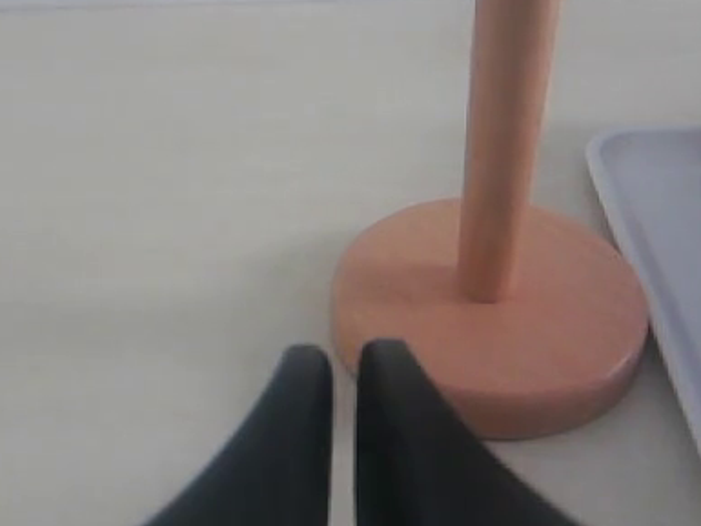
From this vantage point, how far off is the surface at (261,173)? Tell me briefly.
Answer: It's about 486 mm away.
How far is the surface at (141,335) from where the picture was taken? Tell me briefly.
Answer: The depth is 388 mm.
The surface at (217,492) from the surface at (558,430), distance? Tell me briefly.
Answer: Roughly 278 mm.
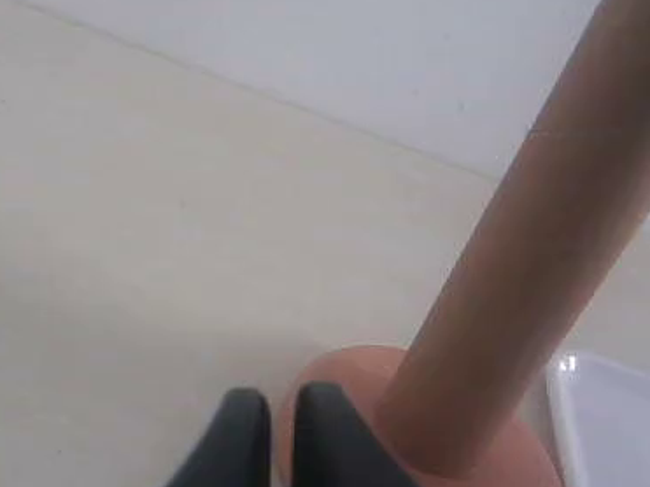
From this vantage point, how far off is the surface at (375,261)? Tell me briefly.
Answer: It's about 539 mm away.
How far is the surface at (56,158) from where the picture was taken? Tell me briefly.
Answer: The depth is 512 mm.
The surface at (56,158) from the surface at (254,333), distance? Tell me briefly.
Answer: Roughly 174 mm.
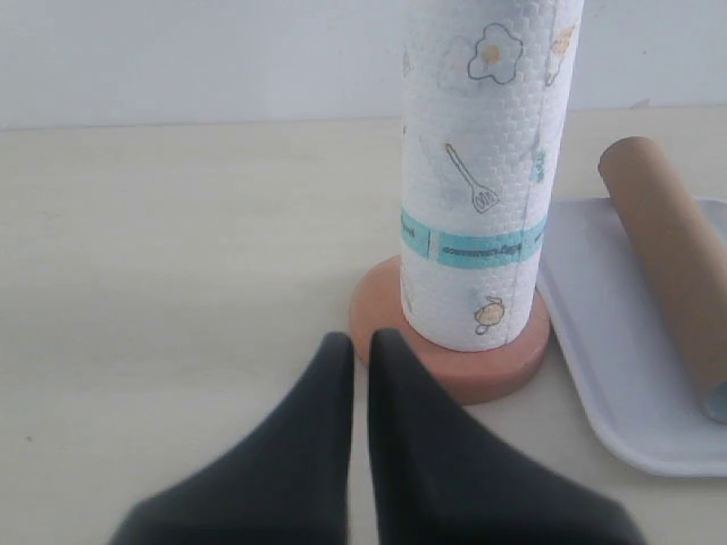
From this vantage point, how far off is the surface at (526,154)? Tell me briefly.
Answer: It's about 249 mm away.
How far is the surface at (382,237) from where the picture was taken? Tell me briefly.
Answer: The depth is 473 mm.
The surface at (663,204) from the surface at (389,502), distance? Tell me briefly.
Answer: Roughly 389 mm.
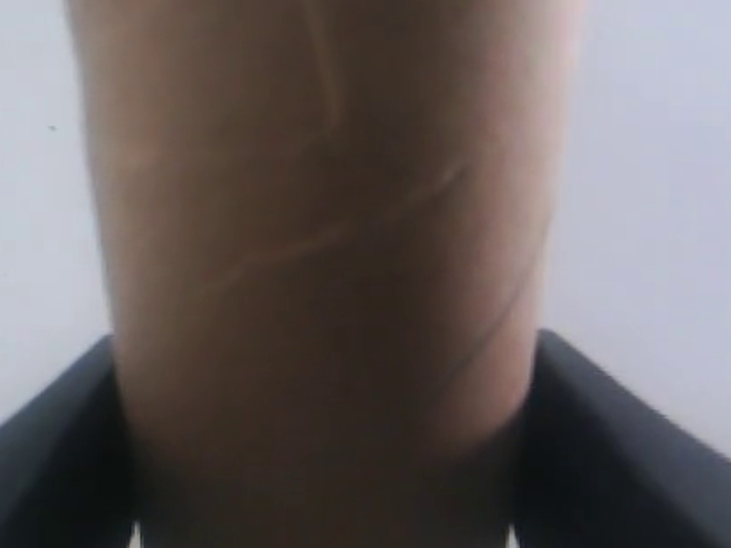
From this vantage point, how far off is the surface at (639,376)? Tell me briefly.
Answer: It's about 621 mm away.
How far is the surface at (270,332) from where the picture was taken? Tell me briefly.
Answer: The depth is 88 mm.
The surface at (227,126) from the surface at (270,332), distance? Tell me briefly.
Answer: Roughly 22 mm.
